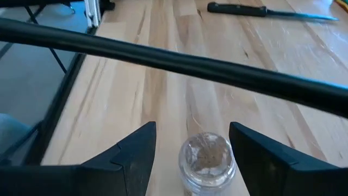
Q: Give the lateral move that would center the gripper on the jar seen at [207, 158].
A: 0.009 m right.
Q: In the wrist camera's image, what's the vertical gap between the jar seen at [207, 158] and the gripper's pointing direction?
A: 0.018 m down.
